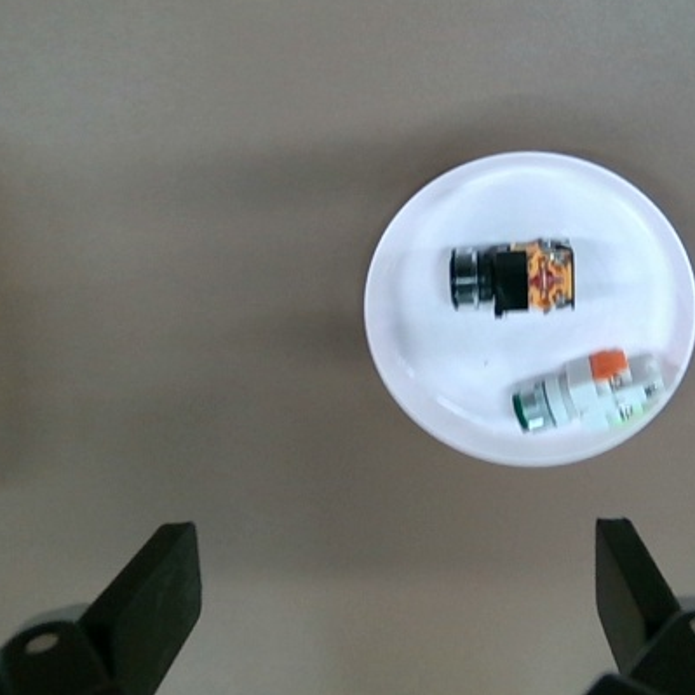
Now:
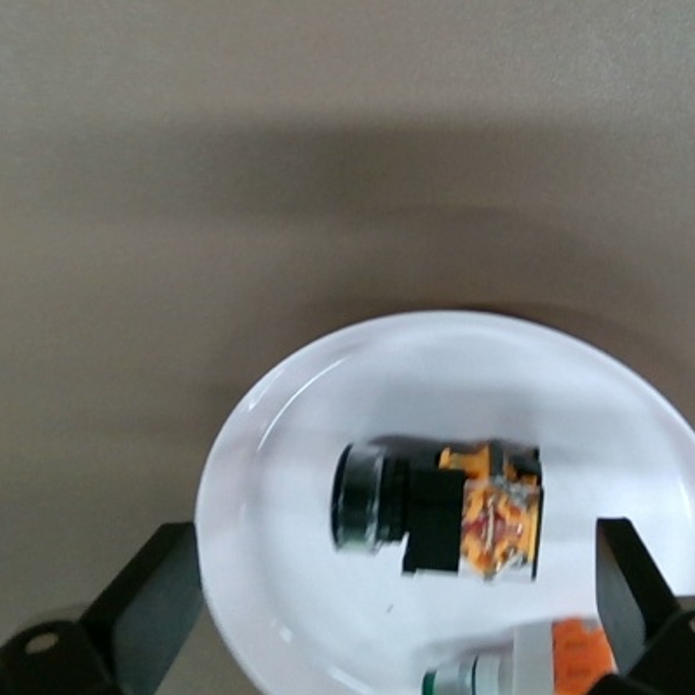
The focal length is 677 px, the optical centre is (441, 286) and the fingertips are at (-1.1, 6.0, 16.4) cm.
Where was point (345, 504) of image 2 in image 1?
[458, 280]
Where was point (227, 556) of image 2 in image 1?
[382, 332]
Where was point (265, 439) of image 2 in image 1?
[399, 258]
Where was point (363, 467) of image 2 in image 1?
[465, 258]
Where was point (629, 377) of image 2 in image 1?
[619, 180]
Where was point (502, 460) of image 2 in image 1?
[547, 242]
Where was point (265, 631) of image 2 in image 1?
[407, 378]
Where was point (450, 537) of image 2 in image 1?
[522, 289]
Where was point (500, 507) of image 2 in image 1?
[549, 267]
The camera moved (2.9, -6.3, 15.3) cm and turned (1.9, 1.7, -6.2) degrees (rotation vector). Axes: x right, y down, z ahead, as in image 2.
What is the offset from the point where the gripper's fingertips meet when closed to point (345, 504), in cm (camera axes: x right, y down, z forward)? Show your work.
Match in image 1: (458, 280)
Lens distortion: small
With the camera's turn undone = (458, 280) rotated by (-1.9, -1.7, 6.2) degrees = (437, 303)
Parallax in y = 303 - 504 = -201 px
Pixels from centre = 303 - 286 = 17 px
Depth = (focal length * move down - pixels from centre * move ahead) / parallax = (677 * (-6.3) - 17 * 15.3) / (-201) = (-4265.1 - 260.1) / (-201) = -4525.2 / (-201) = 22.5 cm
Right of the camera = (x - centre x) * depth / focal length = (345 - 441) * 22.5 / 677 = -3.2 cm
Down from the camera = (y - centre y) * depth / focal length = (504 - 286) * 22.5 / 677 = 7.2 cm
From the fingertips = (right, down, depth) - fingertips = (-3.2, 7.2, 22.5) - (-1.1, 6.0, 16.4) = (-2.1, 1.2, 6.1) cm
Between the fingers? no
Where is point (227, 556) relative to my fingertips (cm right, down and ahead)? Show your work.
Match in image 1: (382, 332)
Lens distortion: small
With the camera's turn undone = (382, 332) rotated by (-1.9, -1.7, 6.2) degrees = (356, 347)
Parallax in y = 347 - 556 = -209 px
Pixels from centre = 347 - 286 = 61 px
Depth = (focal length * move down - pixels from centre * move ahead) / parallax = (677 * (-6.3) - 61 * 15.3) / (-209) = (-4265.1 - 933.3) / (-209) = -5198.4 / (-209) = 24.9 cm
Right of the camera = (x - centre x) * depth / focal length = (227 - 441) * 24.9 / 677 = -7.9 cm
Down from the camera = (y - centre y) * depth / focal length = (556 - 286) * 24.9 / 677 = 9.9 cm
From the fingertips = (right, down, depth) - fingertips = (-7.9, 9.9, 24.9) - (-1.1, 6.0, 16.4) = (-6.8, 3.9, 8.5) cm
Between the fingers? no
